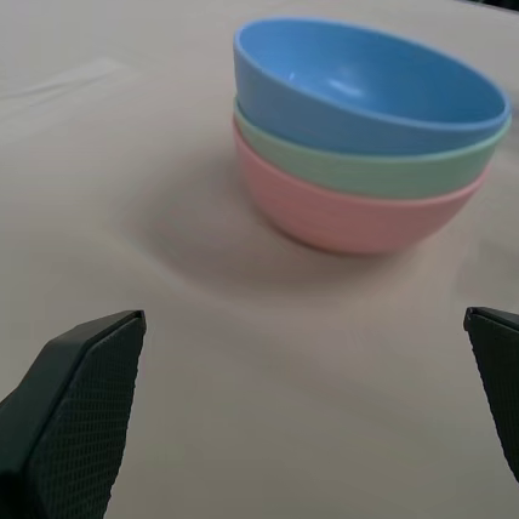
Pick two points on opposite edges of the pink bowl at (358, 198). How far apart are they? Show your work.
True size ≈ 10.5 cm
Edges: (242, 176), (451, 217)
Apparent size = √((451 - 242)² + (217 - 176)²) = 213 px
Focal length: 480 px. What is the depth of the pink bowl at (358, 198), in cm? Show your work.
Depth = focal length × true size / apparent size = 480 × 10.5 / 213 = 23.7 cm
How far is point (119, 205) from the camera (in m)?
0.268
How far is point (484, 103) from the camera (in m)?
0.241
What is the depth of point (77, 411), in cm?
6.7
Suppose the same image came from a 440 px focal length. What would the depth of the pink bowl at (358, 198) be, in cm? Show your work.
Depth = focal length × true size / apparent size = 440 × 10.5 / 213 = 21.7 cm
